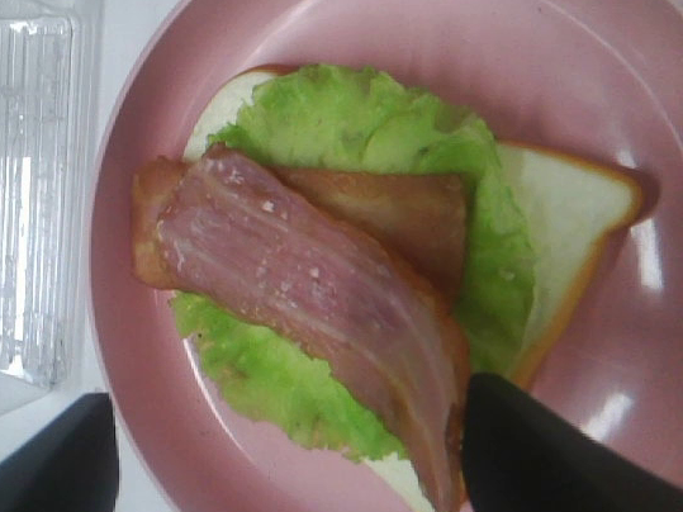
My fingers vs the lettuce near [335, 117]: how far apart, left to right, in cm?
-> right 1.7 centimetres
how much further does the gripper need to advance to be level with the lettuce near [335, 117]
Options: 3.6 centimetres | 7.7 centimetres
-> 7.7 centimetres
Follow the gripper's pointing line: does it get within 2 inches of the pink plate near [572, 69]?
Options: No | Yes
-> No
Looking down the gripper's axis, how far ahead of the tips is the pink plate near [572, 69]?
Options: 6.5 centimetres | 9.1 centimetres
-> 6.5 centimetres
